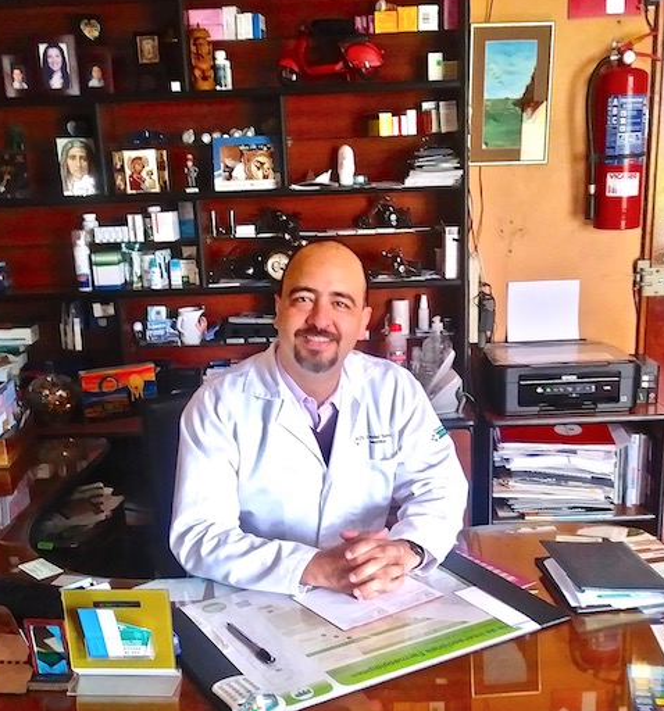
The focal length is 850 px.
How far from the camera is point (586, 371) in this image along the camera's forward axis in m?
2.78

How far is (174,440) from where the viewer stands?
1975mm

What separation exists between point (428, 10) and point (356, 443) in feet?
5.49

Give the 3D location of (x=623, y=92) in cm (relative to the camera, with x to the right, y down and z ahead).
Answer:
(96, -87, 286)

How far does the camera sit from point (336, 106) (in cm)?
301

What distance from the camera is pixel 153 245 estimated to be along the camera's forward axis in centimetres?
305

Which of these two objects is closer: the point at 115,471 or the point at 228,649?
the point at 228,649

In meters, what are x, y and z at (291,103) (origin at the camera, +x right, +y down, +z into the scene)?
(-0.14, -0.89, 3.01)

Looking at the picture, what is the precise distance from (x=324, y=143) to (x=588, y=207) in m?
0.96

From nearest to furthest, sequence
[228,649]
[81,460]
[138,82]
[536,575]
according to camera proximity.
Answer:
[228,649] < [536,575] < [81,460] < [138,82]

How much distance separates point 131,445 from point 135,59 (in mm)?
1321

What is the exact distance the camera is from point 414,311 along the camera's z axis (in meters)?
3.15

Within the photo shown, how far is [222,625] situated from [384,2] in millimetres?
2221

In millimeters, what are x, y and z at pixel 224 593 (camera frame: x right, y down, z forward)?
(-190, 419, 1483)

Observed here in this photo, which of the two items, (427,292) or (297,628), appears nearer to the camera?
(297,628)

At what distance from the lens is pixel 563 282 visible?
313cm

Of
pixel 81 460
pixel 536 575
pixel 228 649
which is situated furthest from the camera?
pixel 81 460

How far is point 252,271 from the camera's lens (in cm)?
305

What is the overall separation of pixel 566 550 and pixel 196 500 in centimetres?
71

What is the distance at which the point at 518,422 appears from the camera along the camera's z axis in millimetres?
2777

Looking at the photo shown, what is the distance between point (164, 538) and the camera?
6.45 feet

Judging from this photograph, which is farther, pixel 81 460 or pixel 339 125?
pixel 339 125

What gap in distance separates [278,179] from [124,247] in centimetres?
60
